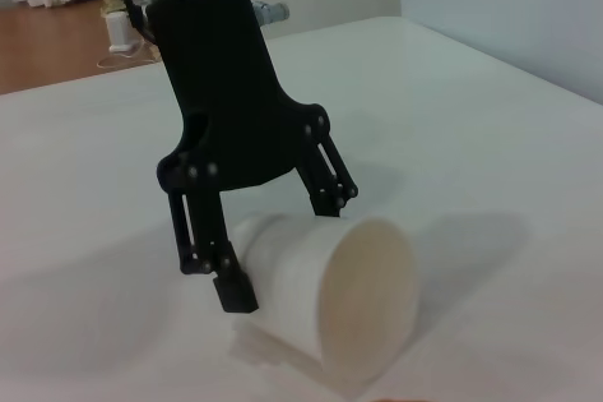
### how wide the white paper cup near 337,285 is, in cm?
6.1 cm.

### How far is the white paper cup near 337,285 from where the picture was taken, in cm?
33.9 cm.

